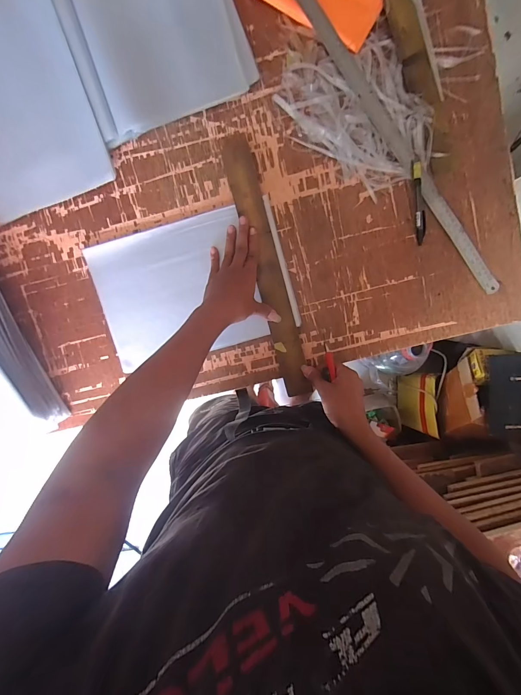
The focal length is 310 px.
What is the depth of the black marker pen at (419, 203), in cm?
52.7
